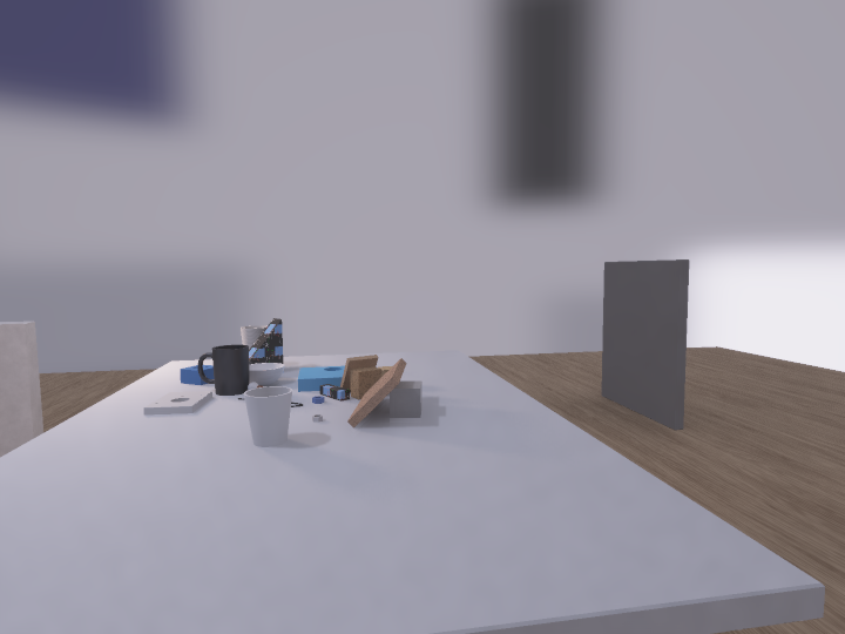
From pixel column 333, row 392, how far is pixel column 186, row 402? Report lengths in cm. 26.8
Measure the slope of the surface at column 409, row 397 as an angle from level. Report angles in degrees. 90
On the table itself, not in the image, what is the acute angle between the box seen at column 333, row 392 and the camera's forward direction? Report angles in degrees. 42
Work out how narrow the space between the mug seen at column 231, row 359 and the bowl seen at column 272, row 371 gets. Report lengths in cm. 0.9
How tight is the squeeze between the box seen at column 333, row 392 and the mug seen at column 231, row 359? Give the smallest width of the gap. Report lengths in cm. 15.7
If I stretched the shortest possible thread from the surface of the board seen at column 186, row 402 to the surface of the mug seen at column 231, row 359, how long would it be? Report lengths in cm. 1.6
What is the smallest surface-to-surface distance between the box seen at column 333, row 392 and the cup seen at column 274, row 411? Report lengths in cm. 21.2
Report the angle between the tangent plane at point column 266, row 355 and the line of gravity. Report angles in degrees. 0
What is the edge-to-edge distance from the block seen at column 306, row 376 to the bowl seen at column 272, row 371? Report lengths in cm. 3.4
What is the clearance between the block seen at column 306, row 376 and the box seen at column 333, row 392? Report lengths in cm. 2.4
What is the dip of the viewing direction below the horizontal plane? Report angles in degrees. 5
